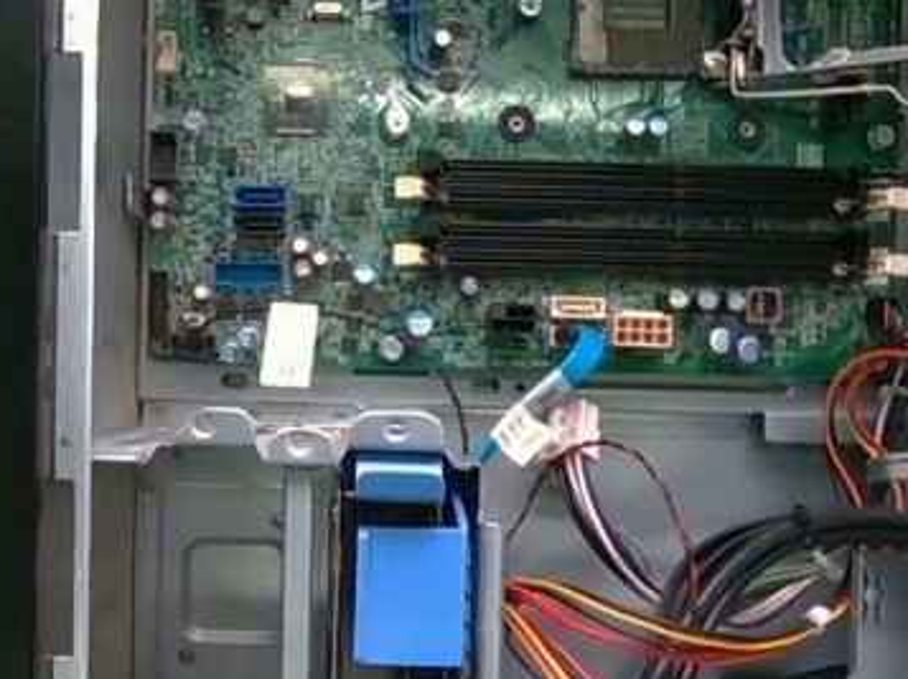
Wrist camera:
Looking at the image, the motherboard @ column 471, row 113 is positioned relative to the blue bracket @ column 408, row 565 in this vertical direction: up.
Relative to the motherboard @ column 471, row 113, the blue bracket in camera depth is closer.
